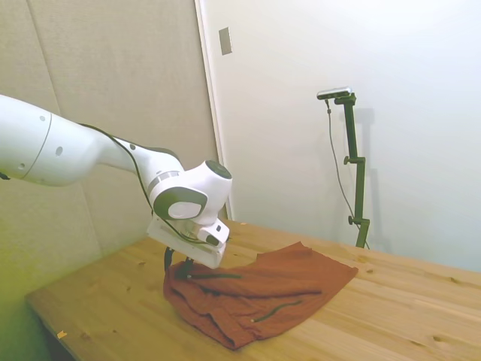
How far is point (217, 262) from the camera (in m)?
0.724
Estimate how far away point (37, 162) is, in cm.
40.8
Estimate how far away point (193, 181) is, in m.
0.603
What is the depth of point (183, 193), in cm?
58.3
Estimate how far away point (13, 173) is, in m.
0.414
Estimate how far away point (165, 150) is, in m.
0.674
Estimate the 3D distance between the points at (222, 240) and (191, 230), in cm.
7.8
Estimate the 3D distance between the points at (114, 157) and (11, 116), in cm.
21.2
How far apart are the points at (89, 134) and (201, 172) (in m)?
0.223
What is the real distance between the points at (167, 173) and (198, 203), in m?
0.088
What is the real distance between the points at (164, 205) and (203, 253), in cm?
20.5
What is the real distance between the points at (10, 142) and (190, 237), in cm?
40.9
